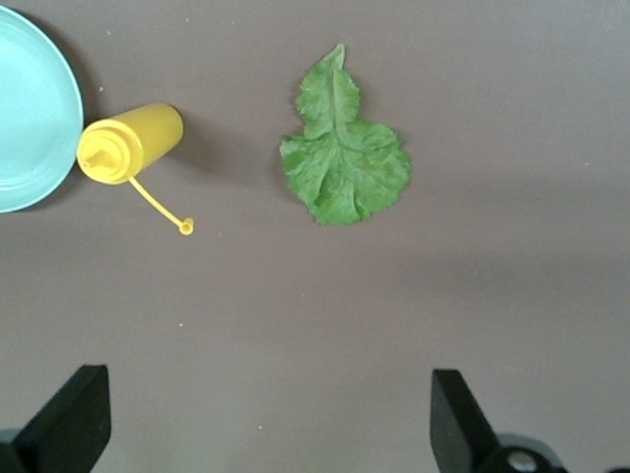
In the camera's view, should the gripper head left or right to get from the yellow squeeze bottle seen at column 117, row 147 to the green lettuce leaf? Right.
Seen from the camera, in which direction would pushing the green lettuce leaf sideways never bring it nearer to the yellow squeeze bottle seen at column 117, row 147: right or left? Right.
